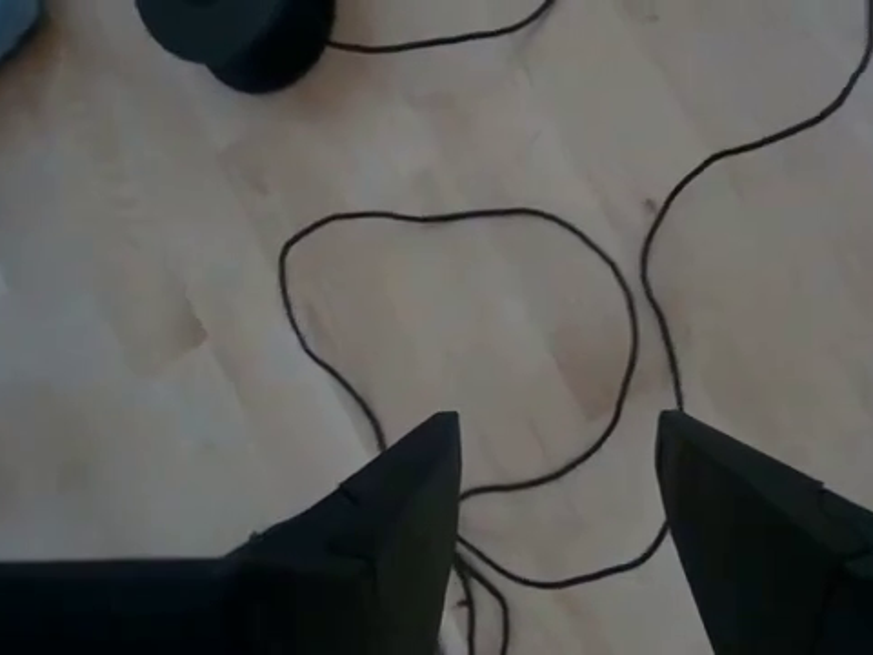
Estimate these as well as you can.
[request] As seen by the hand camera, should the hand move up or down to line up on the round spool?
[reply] up
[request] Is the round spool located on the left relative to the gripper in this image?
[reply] yes
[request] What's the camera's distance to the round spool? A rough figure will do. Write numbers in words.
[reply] nine inches
